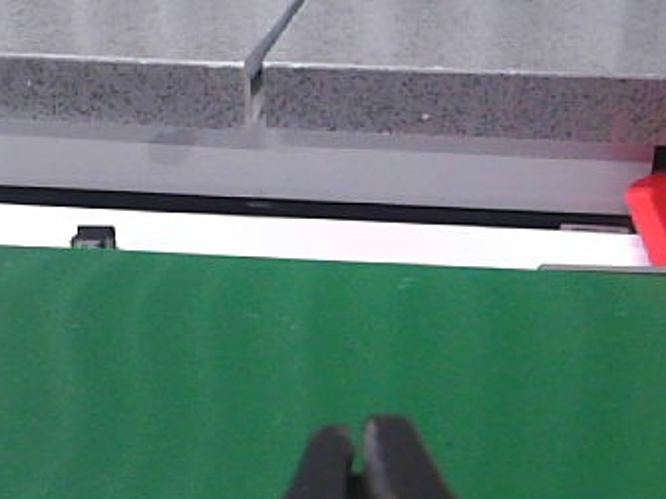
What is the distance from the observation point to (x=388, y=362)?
0.327 metres

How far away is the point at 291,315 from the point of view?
35.4cm

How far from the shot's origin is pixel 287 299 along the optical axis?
36.3 centimetres

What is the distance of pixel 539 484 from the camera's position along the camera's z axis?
0.276 metres

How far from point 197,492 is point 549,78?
0.320 metres

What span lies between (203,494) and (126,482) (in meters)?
0.023

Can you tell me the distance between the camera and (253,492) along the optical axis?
275 mm

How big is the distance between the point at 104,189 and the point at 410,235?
189mm

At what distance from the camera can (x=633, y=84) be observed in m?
0.504

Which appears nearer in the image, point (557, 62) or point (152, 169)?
point (557, 62)

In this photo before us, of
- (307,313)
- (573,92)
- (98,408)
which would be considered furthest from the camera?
(573,92)

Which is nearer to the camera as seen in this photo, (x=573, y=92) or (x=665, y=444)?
(x=665, y=444)

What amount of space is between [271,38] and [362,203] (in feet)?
0.368

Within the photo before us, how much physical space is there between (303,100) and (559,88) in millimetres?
137

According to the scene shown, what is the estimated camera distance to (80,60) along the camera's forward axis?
1.761 ft

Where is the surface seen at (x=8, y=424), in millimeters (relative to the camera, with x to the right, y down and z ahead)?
(-98, 53, 302)

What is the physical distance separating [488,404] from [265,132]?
291 mm

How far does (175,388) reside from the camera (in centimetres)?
31.6

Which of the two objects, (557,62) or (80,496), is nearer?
(80,496)

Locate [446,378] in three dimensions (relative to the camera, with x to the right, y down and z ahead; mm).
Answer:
(37, 42, 319)

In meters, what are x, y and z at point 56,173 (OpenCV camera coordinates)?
(-0.166, -0.046, 0.594)

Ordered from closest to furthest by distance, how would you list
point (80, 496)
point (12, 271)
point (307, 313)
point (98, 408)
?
1. point (80, 496)
2. point (98, 408)
3. point (307, 313)
4. point (12, 271)

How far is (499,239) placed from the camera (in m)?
0.552
